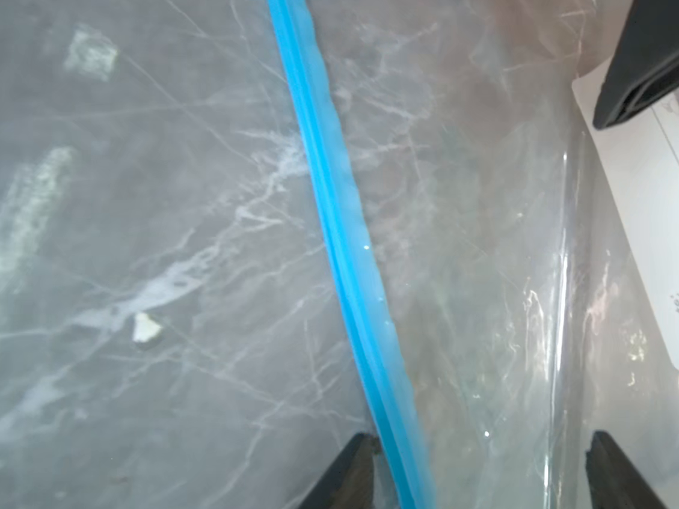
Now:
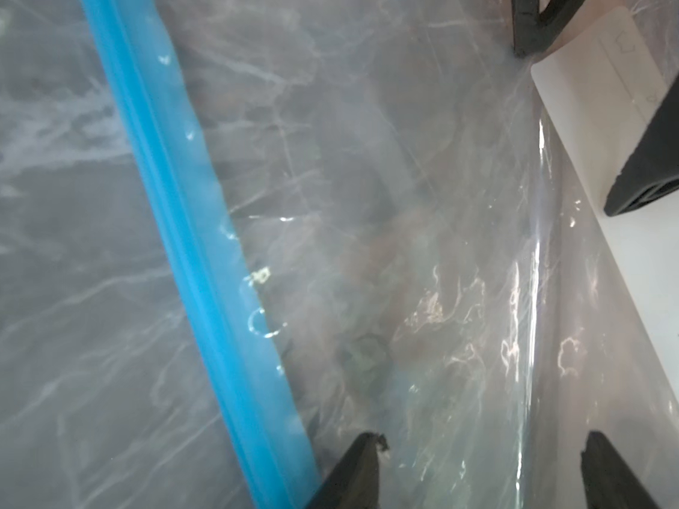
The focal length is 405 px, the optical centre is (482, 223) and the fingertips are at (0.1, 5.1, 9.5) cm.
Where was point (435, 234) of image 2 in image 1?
[508, 225]
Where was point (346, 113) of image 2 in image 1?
[451, 136]
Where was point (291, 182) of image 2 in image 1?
[419, 185]
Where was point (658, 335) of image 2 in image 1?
[655, 295]
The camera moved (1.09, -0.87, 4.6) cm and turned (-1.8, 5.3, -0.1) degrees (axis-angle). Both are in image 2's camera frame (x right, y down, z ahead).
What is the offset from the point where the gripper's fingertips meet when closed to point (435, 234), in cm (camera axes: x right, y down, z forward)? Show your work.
In image 1: (508, 225)
Lens distortion: small
With the camera's turn undone = (508, 225) rotated by (1.8, -5.3, 0.1) degrees = (471, 212)
Parallax in x = 471 - 435 = 36 px
Pixels from centre = 471 - 482 = -11 px
Depth = (focal length * move right - pixels from centre * move ahead) / parallax = (405 * 1.09 - (-11) * 4.6) / 36 = (441.45 - (-50.6)) / 36 = 492.05 / 36 = 13.7 cm
Right of the camera = (x - centre x) * depth / focal length = (435 - 482) * 13.7 / 405 = -1.6 cm
Down from the camera = (y - centre y) * depth / focal length = (234 - 223) * 13.7 / 405 = 0.4 cm
From the fingertips = (right, down, depth) - fingertips = (-1.6, 0.4, 13.7) - (0.1, 5.1, 9.5) = (-1.7, -4.7, 4.2) cm
Would the fingertips close on that exact spot? no
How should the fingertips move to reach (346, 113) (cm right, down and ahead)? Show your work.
In image 1: (451, 136)
Lens distortion: small
With the camera's turn undone = (451, 136) rotated by (1.8, -5.3, 0.1) degrees = (413, 121)
Parallax in x = 413 - 346 = 67 px
Pixels from centre = 413 - 482 = -69 px
Depth = (focal length * move right - pixels from centre * move ahead) / parallax = (405 * 1.09 - (-69) * 4.6) / 67 = (441.45 - (-317.4)) / 67 = 758.85 / 67 = 11.3 cm
Right of the camera ≈ -3.8 cm
Down from the camera ≈ -2.9 cm
From the fingertips = (right, down, depth) - fingertips = (-3.8, -2.9, 11.3) - (0.1, 5.1, 9.5) = (-3.9, -8.0, 1.8) cm
Would the fingertips close on that exact spot? no
